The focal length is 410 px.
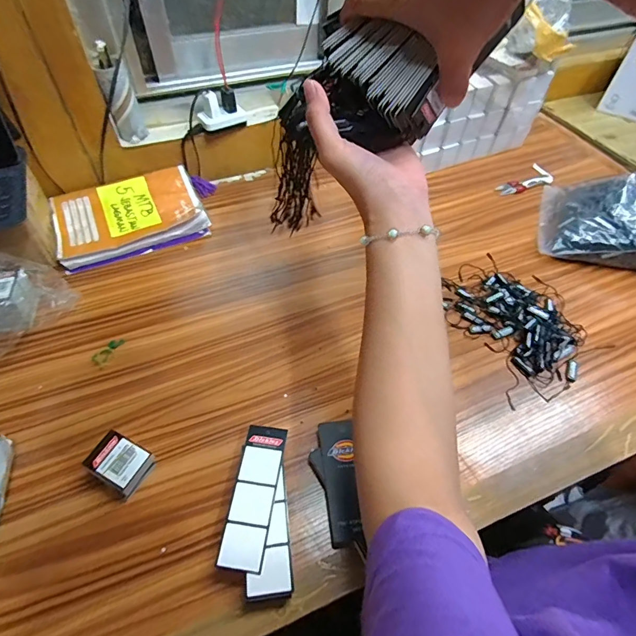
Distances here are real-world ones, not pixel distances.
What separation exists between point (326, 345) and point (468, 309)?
0.191 m

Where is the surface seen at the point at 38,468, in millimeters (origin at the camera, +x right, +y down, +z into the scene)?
(-268, 145, 389)

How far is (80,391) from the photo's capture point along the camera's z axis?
442mm

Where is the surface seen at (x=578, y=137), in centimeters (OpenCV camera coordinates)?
(51.4, -35.4, 80.0)

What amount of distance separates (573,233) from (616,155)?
0.326 metres

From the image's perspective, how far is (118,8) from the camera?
1.772 ft

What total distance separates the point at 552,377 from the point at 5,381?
0.618 meters

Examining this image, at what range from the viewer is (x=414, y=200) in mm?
303

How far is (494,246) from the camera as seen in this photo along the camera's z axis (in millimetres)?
603

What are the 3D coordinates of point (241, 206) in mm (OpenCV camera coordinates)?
(-123, -178, 650)

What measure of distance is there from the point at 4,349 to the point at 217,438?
0.282 m

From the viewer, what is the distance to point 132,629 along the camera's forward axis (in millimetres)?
321

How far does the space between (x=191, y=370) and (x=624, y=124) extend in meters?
0.956

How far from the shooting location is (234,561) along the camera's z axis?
1.068ft

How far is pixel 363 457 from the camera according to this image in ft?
0.947

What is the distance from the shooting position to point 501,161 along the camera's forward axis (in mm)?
744

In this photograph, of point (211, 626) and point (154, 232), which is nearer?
point (211, 626)

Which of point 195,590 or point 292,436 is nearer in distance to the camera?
point 195,590

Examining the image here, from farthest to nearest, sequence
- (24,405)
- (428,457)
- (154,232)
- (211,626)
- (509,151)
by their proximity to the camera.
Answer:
(509,151) > (154,232) > (24,405) > (211,626) > (428,457)

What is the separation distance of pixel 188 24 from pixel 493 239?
56.1 cm

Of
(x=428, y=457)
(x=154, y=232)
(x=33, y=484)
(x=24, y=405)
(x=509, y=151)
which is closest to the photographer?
(x=428, y=457)

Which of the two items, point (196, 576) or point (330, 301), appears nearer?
point (196, 576)

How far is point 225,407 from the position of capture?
0.436 meters
